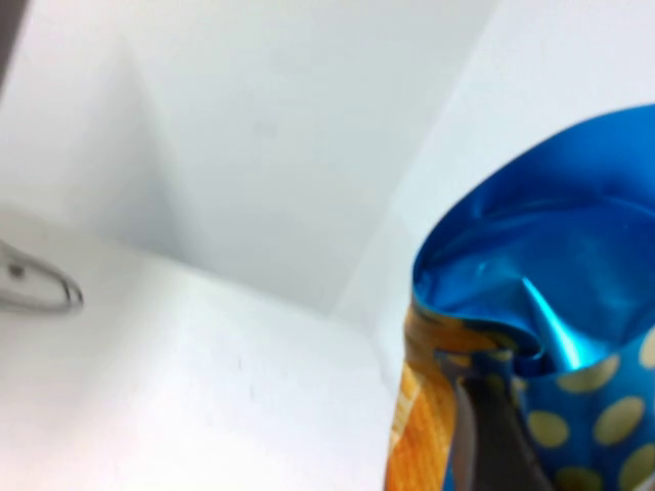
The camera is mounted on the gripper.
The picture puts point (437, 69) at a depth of 850 millimetres.
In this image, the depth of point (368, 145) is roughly 888 millimetres.
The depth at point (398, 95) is 857 millimetres.
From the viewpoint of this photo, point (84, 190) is 850 millimetres away.
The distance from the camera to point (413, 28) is 818 millimetres.
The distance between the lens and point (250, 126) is 841 millimetres.
